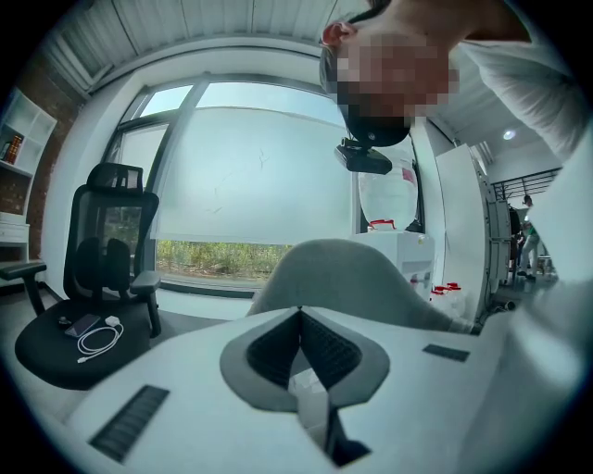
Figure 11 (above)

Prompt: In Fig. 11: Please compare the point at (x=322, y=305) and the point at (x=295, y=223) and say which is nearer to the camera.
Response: The point at (x=322, y=305)

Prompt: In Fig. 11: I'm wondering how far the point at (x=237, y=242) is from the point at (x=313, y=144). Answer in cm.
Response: 104.1 cm

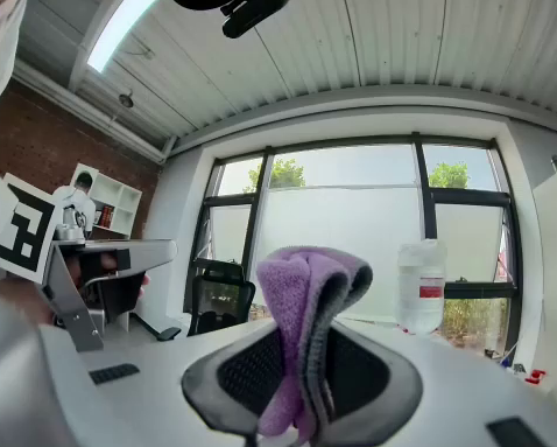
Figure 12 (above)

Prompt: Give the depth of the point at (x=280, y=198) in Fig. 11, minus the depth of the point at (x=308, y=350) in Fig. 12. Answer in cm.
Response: 93.8 cm

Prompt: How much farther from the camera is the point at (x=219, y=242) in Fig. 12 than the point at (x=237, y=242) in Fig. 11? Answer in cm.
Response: 129.9 cm

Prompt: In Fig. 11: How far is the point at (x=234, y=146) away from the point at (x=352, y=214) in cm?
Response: 113.1 cm

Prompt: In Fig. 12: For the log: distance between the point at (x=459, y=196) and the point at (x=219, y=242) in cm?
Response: 262.7 cm

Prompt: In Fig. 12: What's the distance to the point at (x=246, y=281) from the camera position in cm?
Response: 143.5 cm

